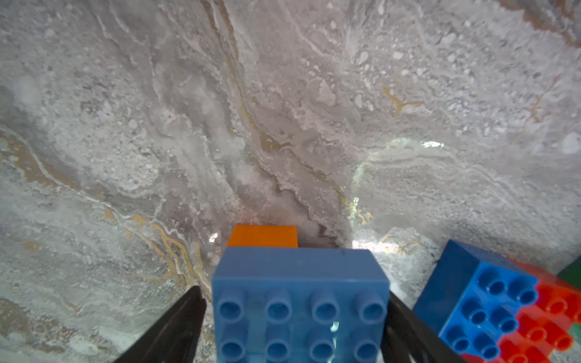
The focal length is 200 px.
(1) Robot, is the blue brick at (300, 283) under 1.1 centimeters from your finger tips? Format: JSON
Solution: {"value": false}
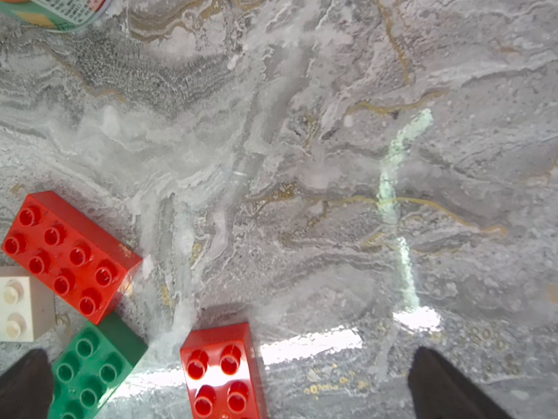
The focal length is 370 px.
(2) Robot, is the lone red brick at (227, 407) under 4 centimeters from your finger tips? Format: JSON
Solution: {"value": false}
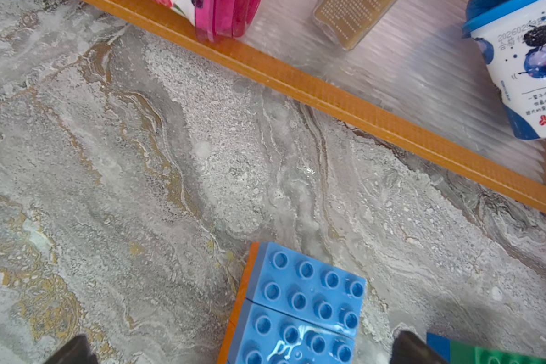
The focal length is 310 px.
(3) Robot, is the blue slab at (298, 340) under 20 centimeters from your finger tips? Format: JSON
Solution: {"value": true}
